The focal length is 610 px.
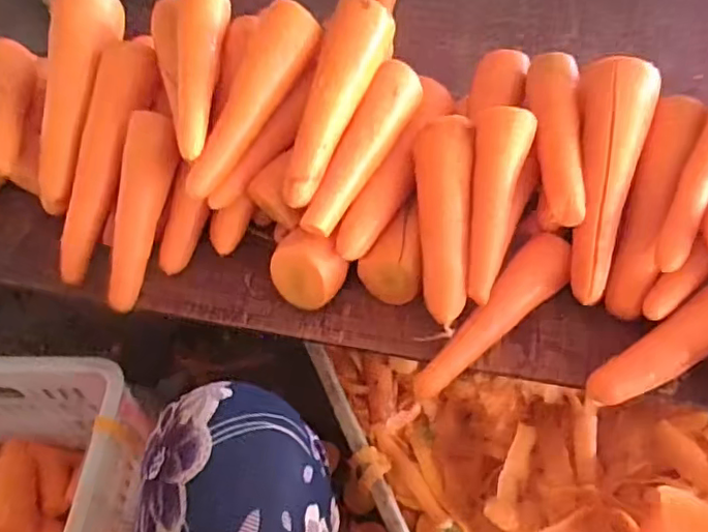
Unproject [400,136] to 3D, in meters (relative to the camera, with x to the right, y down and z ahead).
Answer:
(0.042, -0.111, 0.539)

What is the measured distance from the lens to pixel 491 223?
0.49m

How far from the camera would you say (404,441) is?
0.57 m

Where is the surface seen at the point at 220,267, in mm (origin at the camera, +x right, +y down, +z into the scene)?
(-121, 3, 570)

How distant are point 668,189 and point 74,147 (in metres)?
0.52

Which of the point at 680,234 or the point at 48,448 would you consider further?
the point at 48,448

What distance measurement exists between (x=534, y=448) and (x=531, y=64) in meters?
0.35

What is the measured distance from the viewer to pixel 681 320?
462mm

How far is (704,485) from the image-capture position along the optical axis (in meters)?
0.49

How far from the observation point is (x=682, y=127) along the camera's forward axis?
0.50 metres

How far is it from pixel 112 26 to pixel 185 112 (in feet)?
0.57

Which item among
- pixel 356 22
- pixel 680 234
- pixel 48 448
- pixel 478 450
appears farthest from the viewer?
pixel 48 448

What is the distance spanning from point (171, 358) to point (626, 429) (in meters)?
0.65

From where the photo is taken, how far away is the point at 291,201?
1.640 ft

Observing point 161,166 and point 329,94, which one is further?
point 161,166

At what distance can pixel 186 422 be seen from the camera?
361mm

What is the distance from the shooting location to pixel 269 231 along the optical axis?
582mm

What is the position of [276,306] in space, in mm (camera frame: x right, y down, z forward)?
(-68, 38, 549)

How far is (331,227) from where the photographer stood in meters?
0.50

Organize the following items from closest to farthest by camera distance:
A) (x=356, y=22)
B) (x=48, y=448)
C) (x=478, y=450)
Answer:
(x=356, y=22), (x=478, y=450), (x=48, y=448)

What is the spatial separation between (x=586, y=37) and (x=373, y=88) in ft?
1.20

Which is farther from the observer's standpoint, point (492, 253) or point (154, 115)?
point (154, 115)

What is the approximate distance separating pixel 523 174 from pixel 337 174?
0.528 ft
